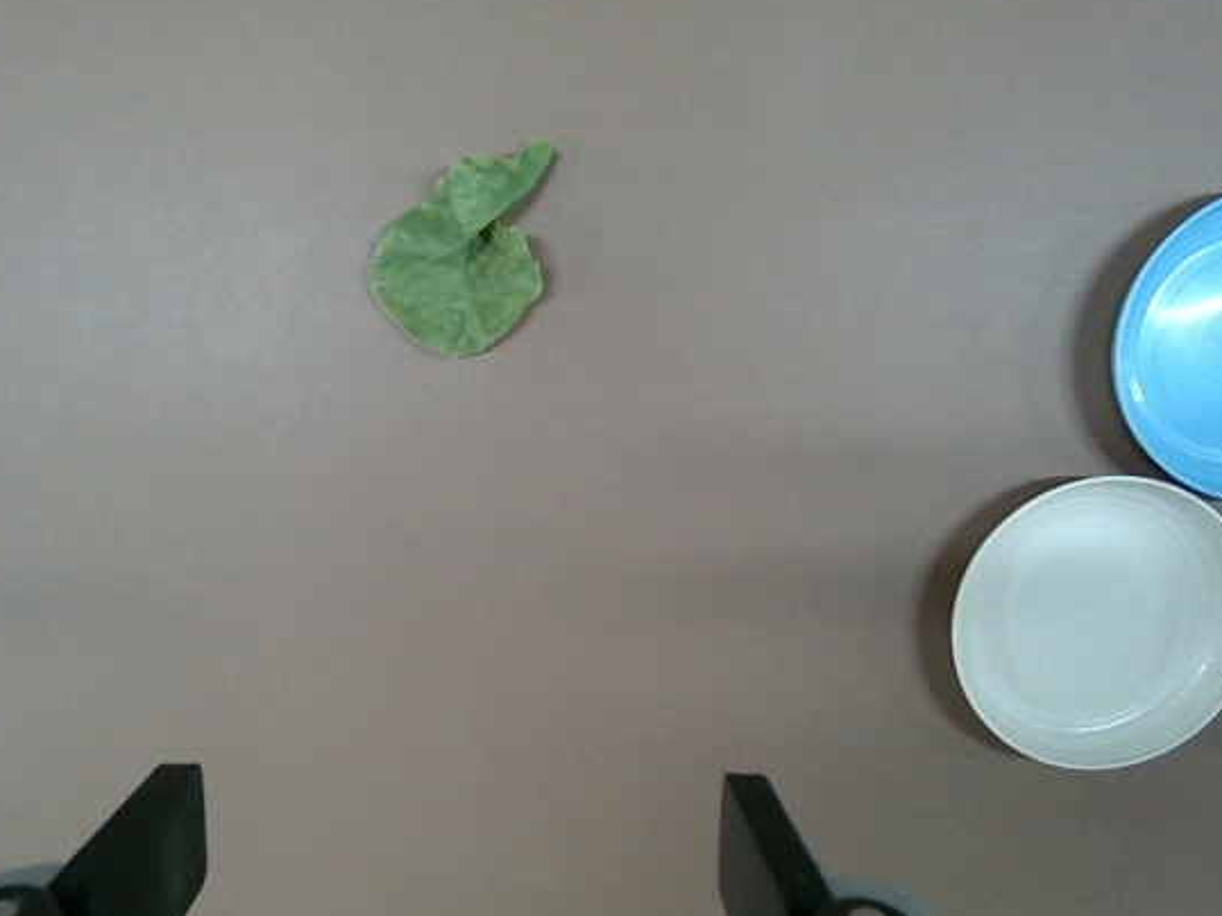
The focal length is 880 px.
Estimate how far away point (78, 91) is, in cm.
55.4
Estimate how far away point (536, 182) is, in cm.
55.7
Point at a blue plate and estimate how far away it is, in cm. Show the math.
Location: (1175, 348)
Opposite edges: (1175, 230), (1175, 477)
Span in the image = 477 - 230 = 247 px
Actual span ≈ 15.5 cm
Distance from the camera = focal length · actual span / span in the image = 880 · 15.5 / 247 = 55.2 cm
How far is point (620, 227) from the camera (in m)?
0.561
